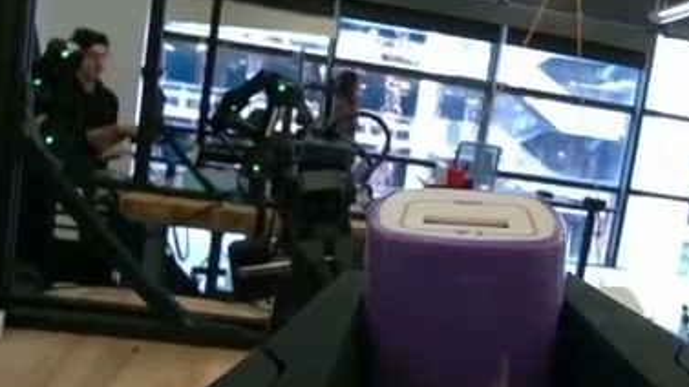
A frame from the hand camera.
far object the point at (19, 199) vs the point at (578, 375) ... the point at (19, 199)
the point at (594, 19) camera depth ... 4.44m
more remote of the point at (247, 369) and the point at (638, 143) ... the point at (638, 143)
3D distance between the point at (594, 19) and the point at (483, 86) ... 1.00m
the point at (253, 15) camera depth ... 4.52m
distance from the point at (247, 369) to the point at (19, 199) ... 0.78m
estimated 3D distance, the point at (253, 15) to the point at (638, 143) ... 3.11m
